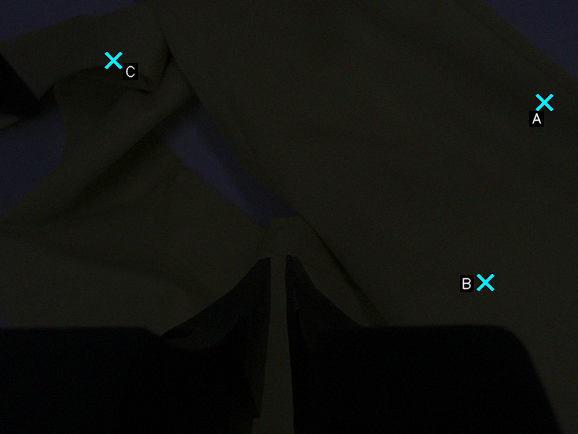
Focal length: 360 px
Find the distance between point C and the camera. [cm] 29.0 cm
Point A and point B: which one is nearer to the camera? Point B
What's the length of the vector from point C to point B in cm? 32.9 cm
